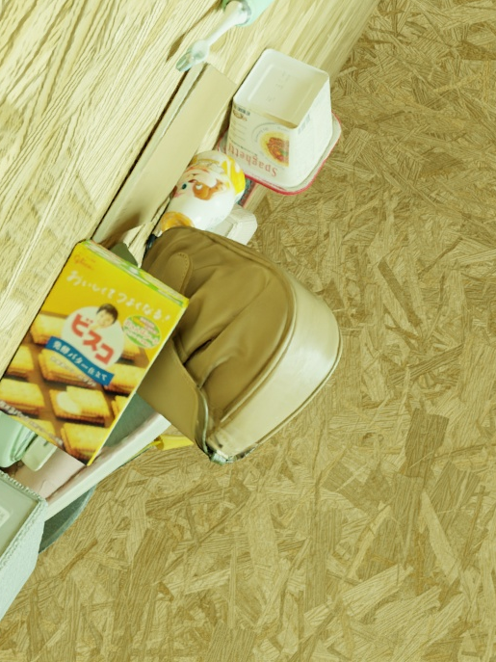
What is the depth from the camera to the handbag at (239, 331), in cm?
67.6
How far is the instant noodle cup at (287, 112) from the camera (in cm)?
95.3
